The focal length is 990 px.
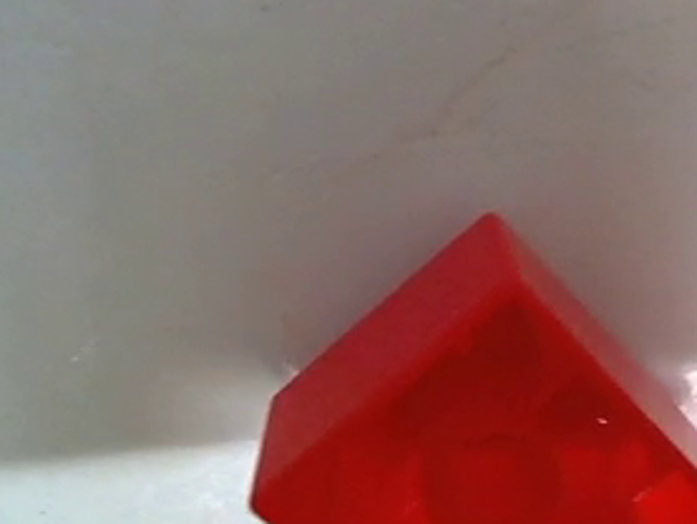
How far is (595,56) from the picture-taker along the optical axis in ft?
0.323

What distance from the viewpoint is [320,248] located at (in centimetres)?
10.7

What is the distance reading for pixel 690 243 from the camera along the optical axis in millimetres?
105

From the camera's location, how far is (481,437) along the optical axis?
0.088 m

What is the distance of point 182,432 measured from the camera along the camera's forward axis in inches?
4.54

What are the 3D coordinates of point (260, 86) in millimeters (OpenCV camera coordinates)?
(-8, -17, 101)

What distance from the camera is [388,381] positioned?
87 millimetres

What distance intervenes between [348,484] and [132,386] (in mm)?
34

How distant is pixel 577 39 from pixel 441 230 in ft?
0.081

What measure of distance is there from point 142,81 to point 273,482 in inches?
1.61

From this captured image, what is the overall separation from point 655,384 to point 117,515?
6.3 centimetres

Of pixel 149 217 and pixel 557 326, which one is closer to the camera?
pixel 557 326

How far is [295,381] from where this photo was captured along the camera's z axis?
11.0 centimetres

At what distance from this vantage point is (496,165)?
103 mm

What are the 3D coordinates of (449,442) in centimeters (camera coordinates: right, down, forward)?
(0.9, 1.6, 8.9)

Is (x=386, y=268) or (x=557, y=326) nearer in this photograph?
(x=557, y=326)

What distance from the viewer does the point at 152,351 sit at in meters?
0.112

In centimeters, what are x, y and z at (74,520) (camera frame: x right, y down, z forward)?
(-3.0, 2.9, 12.0)

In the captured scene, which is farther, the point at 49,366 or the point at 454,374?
the point at 49,366

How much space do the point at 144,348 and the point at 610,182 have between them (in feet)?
0.174
